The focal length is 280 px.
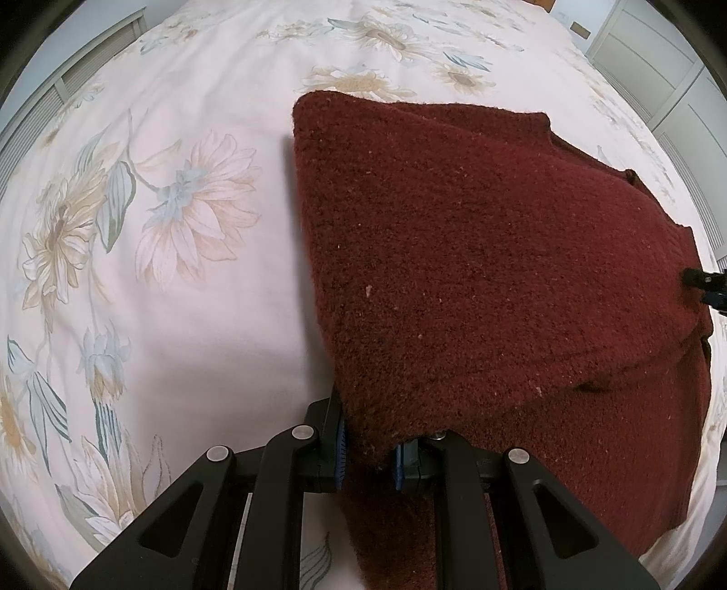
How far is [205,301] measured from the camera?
108 millimetres

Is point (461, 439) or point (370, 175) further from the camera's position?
point (370, 175)

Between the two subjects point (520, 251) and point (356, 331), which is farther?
point (520, 251)

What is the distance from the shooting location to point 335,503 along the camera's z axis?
0.295 feet

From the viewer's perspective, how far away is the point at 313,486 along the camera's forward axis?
63mm

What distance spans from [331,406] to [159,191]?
15.0 centimetres

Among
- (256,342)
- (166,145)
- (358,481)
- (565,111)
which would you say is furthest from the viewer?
(565,111)

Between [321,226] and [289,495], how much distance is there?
0.293 ft

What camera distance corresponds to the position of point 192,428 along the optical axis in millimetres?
93

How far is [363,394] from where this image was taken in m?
0.084

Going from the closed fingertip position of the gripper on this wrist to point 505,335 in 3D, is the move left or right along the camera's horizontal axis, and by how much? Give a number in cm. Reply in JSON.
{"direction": "right", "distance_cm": 5.2}

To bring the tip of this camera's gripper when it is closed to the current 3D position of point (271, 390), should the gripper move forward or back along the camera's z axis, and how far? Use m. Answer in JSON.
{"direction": "back", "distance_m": 0.028}

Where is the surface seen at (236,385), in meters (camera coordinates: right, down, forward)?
(-0.053, 0.033, 0.101)

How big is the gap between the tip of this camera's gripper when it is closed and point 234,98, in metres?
0.213

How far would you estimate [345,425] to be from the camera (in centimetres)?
8.3

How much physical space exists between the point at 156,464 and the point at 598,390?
0.738 ft

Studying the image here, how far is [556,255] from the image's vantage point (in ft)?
0.380

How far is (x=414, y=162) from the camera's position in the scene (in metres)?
0.116

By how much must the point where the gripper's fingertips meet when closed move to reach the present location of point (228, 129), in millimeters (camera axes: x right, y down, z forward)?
(-88, -148, 6)

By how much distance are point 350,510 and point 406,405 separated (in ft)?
0.162

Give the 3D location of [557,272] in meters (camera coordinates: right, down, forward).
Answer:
(0.093, -0.016, 0.112)

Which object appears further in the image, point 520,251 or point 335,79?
point 335,79

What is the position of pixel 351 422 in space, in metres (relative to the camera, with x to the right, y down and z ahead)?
(-0.005, 0.037, 0.083)

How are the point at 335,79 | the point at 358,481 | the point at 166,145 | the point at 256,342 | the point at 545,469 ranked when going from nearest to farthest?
the point at 545,469 < the point at 358,481 < the point at 256,342 < the point at 166,145 < the point at 335,79

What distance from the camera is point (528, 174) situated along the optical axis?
13.1 cm

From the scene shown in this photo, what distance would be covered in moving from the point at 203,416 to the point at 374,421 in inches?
2.86
